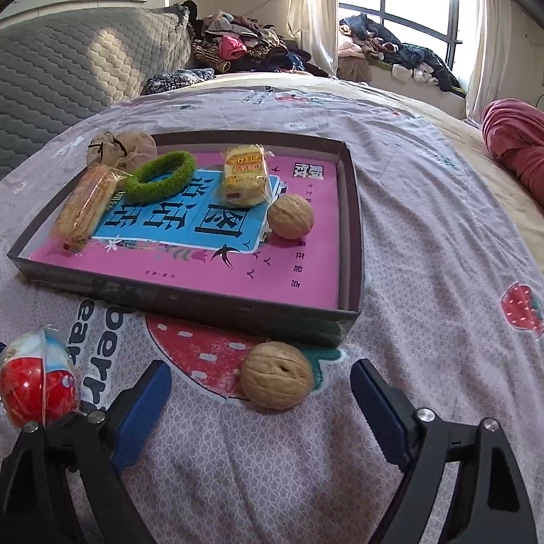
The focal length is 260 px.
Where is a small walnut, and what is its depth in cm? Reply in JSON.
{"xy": [277, 375], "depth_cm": 10.7}
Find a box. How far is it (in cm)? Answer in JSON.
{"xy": [279, 318], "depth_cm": 12.6}
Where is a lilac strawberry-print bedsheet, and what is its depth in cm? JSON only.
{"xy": [223, 471], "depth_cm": 9.4}
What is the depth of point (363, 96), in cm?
68.7
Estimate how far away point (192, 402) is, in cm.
11.7
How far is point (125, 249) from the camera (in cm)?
18.4
